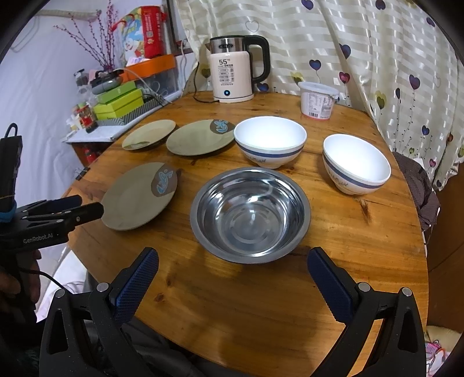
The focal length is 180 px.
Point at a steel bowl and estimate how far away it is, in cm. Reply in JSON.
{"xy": [250, 213], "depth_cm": 22.2}
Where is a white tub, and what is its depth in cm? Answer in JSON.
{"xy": [317, 100], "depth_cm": 36.8}
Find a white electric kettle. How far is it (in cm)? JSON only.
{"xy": [232, 77], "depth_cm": 47.0}
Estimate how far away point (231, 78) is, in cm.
47.3
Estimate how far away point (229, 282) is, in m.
0.17
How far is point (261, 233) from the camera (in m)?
0.20
